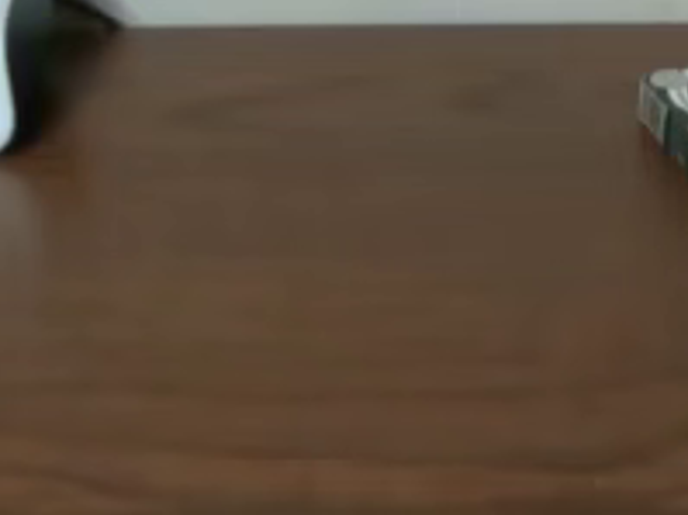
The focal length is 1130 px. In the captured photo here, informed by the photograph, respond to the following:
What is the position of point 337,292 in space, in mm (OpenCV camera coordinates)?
(-1, 12, 420)

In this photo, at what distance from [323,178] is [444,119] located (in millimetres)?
75

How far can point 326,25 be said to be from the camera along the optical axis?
61.7 centimetres

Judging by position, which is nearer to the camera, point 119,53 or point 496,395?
point 496,395

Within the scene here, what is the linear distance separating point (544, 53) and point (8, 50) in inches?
10.38

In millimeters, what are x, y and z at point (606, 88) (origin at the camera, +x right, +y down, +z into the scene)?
(131, -84, 541)

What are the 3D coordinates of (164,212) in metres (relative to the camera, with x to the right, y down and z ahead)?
(-0.072, -0.019, 0.472)

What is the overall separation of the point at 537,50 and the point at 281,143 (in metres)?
0.16

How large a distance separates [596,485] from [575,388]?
4.4 centimetres

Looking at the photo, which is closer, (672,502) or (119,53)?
(672,502)

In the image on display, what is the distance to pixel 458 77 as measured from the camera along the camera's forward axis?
1.843ft

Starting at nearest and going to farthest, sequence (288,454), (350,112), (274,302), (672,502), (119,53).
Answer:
(672,502) < (288,454) < (274,302) < (350,112) < (119,53)

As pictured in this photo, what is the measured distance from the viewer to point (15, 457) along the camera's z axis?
0.36 m

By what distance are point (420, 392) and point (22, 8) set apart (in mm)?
274

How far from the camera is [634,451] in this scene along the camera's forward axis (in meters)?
0.34

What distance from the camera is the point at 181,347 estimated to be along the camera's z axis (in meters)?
0.40

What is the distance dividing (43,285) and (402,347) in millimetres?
141

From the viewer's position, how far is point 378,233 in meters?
0.45

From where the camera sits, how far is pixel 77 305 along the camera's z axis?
1.390ft

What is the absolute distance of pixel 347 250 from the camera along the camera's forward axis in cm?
44.1

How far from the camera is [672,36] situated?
588 mm

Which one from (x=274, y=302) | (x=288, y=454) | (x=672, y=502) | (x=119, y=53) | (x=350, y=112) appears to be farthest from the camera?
(x=119, y=53)

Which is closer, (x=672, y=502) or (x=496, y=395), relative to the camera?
(x=672, y=502)
